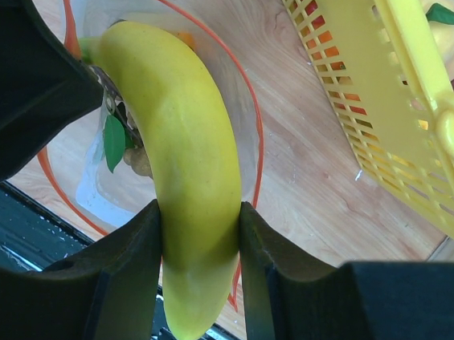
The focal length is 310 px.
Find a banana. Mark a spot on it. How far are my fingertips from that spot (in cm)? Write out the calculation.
Where the fingertips would meet: at (201, 209), depth ≈ 14.9 cm
Banana: at (168, 90), depth ≈ 11.3 cm
Ahead = object depth - fingertip depth = 11.3 - 14.9 = -3.6 cm
Right of the fingertips ≈ -1.1 cm
Down from the fingertips ≈ -4.8 cm
Straight-line distance = √(ahead² + right² + down²) = √((-3.6)² + (-1.1)² + (-4.8)²) = 6.1 cm
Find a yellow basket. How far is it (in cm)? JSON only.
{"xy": [363, 30], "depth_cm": 21.6}
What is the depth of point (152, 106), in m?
0.116
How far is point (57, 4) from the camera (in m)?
0.354
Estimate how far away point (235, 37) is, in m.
0.372
